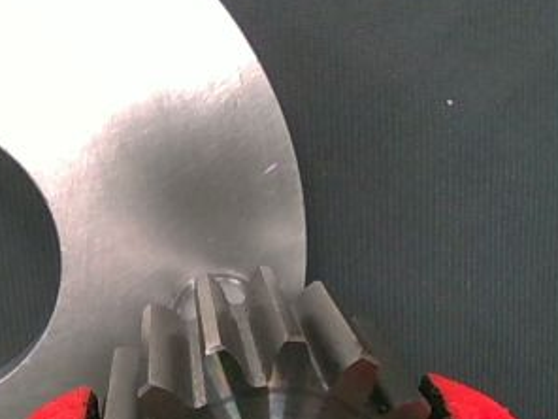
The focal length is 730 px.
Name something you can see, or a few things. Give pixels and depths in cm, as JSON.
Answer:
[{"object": "shiny round disc", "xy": [136, 87], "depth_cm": 12.5}, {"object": "bare pin", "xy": [219, 301], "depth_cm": 10.3}]

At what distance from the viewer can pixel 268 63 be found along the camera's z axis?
5.25 inches

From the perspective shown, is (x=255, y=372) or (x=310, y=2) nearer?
(x=255, y=372)

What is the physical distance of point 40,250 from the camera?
0.427 feet

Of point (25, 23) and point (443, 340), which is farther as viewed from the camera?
point (443, 340)

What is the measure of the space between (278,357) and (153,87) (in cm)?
6.1

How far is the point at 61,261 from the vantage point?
0.131 m

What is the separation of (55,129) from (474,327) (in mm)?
91

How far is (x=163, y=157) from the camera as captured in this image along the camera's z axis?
0.421ft

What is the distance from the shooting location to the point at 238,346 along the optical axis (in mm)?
89

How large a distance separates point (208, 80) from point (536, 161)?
0.068 metres

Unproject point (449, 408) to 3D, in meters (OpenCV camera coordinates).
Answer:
(0.020, 0.024, 0.088)

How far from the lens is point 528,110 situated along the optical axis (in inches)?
5.80

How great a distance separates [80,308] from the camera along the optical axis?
12.9 cm

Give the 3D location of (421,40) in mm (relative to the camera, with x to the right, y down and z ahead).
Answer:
(26, -31, 140)

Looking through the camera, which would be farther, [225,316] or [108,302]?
[108,302]

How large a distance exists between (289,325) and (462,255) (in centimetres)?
7.0

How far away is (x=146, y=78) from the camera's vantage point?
0.126 m
